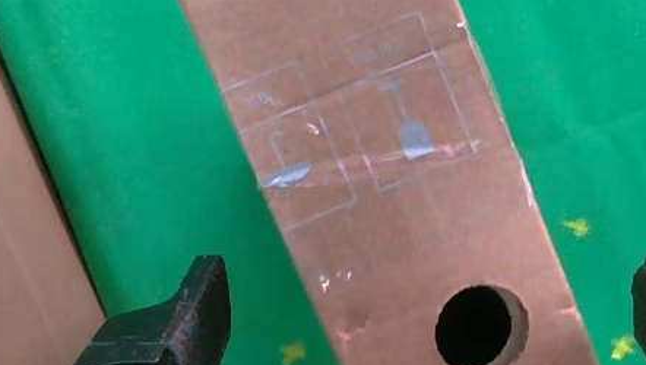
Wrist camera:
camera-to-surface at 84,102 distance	0.352 m.
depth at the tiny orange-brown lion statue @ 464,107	Tiny orange-brown lion statue not found.
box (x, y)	383,174
